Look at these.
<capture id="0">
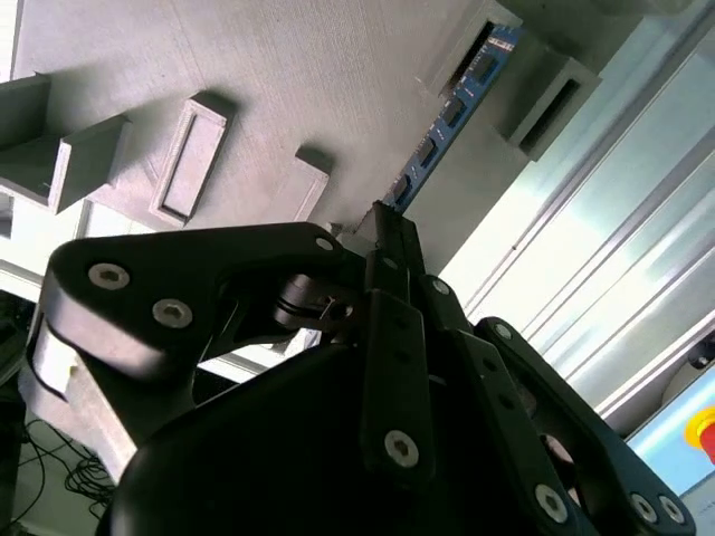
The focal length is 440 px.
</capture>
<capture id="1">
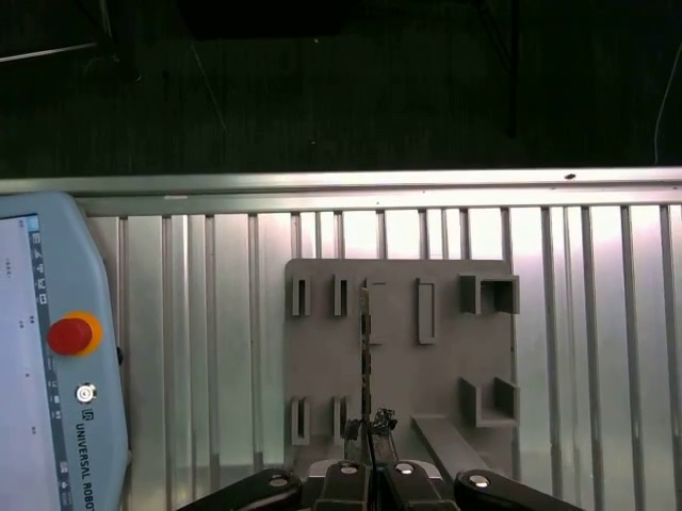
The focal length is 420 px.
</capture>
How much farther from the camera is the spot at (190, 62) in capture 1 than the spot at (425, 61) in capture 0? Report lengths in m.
1.010 m.
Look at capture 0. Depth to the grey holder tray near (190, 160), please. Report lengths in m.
0.188 m.
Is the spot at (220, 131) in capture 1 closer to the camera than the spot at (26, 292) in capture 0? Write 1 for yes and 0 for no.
0
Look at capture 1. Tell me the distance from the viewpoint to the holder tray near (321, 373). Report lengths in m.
0.381 m.
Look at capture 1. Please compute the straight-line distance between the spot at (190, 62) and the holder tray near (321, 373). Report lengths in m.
1.118 m.
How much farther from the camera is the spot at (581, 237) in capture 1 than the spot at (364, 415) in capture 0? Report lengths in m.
0.334 m.
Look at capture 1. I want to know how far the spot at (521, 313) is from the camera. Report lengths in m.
0.396 m.
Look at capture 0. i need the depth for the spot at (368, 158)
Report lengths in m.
0.194 m.
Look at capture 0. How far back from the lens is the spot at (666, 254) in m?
0.218 m.
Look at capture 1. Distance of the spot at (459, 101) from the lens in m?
1.206 m.
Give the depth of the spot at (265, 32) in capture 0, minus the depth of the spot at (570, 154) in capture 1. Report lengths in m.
-1.044 m.
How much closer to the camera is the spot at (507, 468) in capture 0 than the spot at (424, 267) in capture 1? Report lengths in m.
0.317 m.
